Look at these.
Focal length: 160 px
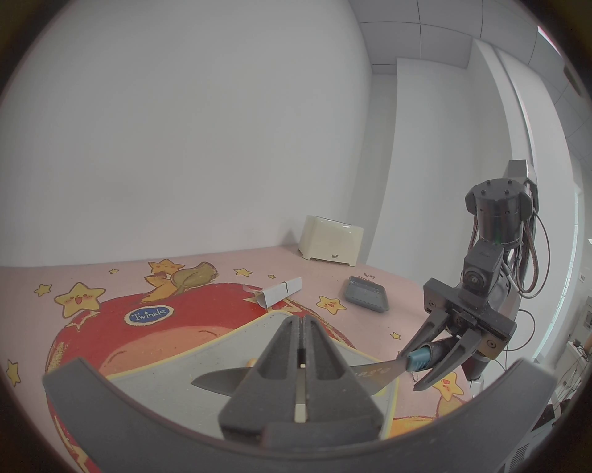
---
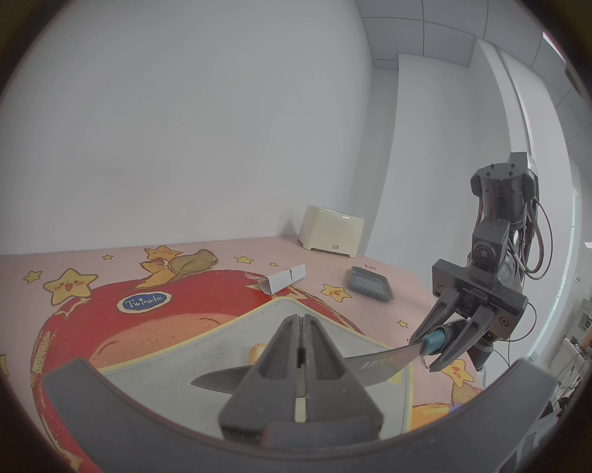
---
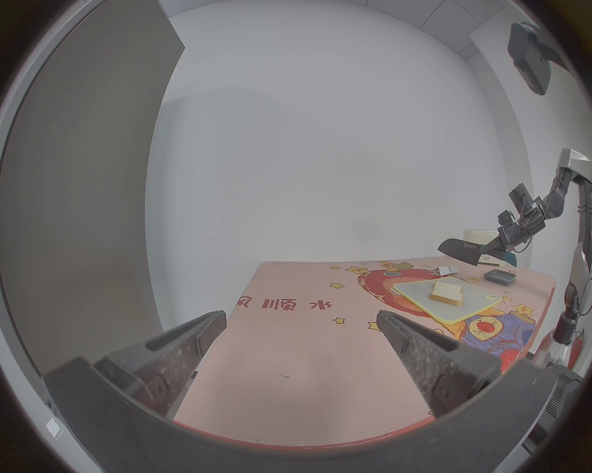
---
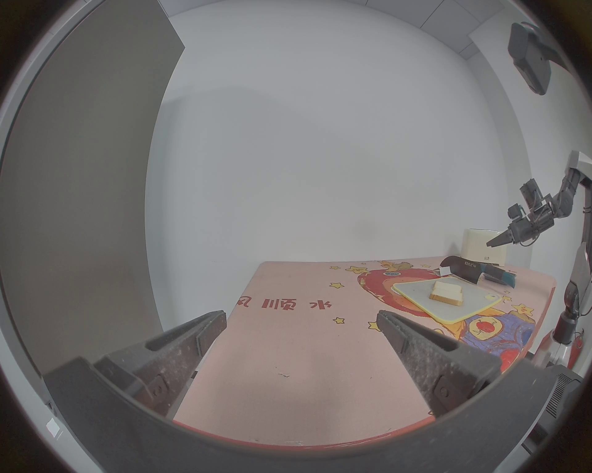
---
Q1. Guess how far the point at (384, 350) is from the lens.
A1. That's 17.0 cm.

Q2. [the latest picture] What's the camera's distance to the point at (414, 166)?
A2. 63.8 cm.

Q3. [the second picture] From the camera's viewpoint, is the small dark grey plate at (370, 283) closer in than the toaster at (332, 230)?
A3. Yes

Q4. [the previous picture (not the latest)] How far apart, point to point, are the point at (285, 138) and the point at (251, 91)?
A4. Roughly 29.6 cm.

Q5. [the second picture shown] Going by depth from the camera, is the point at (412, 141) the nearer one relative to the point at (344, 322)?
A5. No

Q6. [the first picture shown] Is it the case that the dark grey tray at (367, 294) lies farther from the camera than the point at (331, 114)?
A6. No

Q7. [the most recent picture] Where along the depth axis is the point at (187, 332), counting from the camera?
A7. It's about 6.2 cm away.

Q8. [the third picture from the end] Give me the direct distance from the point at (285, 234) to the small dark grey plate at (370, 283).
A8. I'd say 45.0 cm.

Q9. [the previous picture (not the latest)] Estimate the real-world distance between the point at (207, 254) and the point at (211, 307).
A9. Somewhere around 23.9 cm.

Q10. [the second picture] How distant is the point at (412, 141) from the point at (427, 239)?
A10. That's roughly 83.7 cm.

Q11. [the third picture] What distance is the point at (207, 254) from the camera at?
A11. 60.6 cm.

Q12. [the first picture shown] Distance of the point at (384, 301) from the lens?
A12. Estimated at 33.2 cm.

